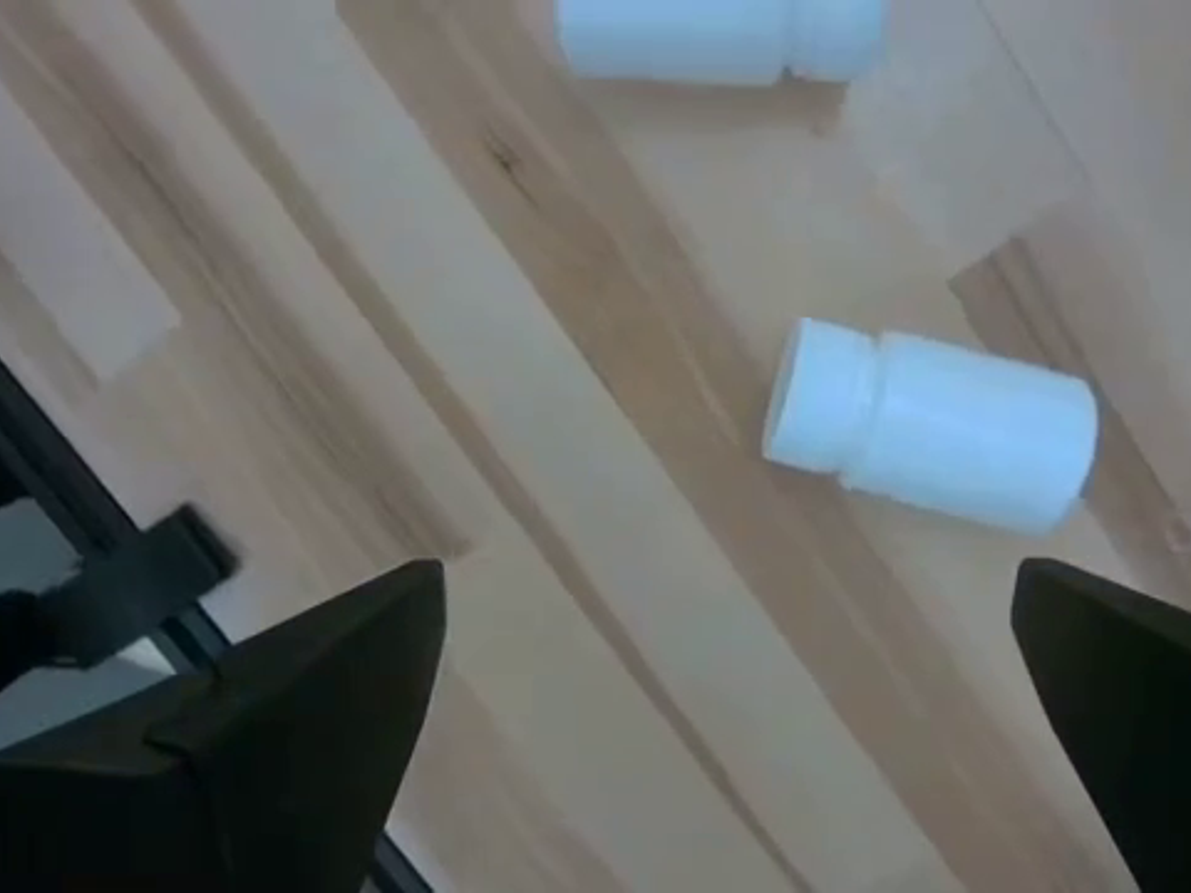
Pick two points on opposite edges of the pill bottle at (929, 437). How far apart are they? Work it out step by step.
Real size ≈ 3.8 cm
Edge pixels: (913, 505), (953, 346)
Size in pixels = √((953 - 913)² + (505 - 346)²) = 164 px
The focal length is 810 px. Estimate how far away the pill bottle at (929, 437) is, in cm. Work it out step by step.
Depth = focal length · real size / size in pixels = 810 · 3.8 / 164 = 18.8 cm
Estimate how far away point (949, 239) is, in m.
0.21
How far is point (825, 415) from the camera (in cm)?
18.3
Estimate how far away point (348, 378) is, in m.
0.23
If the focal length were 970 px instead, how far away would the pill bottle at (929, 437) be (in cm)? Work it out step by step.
Depth = focal length · real size / size in pixels = 970 · 3.8 / 164 = 22.5 cm
